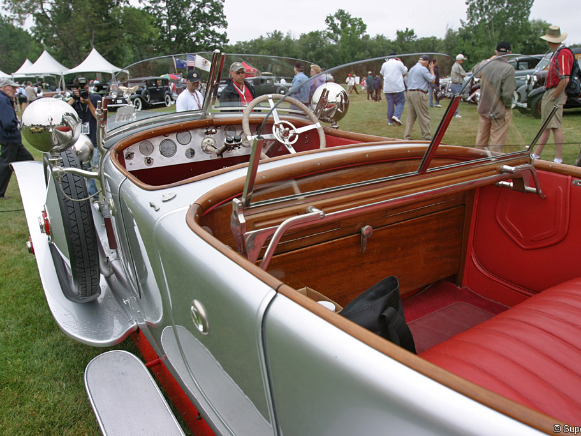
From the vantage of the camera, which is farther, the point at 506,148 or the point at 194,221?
the point at 506,148

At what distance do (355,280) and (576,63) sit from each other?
13.0 ft

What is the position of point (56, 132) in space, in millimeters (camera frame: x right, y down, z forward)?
(-1114, -407, 2014)

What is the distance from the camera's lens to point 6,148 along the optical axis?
5836mm

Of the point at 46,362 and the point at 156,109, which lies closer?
the point at 46,362

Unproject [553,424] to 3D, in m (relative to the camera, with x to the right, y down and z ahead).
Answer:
(0.40, 0.32, 0.63)

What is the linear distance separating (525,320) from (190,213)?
1.22 m

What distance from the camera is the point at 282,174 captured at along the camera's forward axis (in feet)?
5.20

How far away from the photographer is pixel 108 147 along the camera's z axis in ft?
8.38

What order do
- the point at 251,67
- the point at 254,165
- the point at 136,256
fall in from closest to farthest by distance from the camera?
the point at 254,165
the point at 136,256
the point at 251,67

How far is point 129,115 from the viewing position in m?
3.10

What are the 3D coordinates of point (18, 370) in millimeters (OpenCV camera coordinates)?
(-1555, 871, 2419)

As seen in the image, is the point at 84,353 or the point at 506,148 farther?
the point at 84,353

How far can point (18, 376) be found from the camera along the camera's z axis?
7.79 ft

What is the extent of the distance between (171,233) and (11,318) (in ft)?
7.53

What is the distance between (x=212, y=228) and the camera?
1589 millimetres

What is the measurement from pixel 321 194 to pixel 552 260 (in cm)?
132

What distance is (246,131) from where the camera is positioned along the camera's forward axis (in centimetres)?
292

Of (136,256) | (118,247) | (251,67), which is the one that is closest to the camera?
(136,256)

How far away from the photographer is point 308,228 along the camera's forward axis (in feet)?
5.98

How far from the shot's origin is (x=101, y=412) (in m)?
1.70

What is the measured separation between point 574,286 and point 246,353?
1.40 m

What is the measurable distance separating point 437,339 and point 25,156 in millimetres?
6211
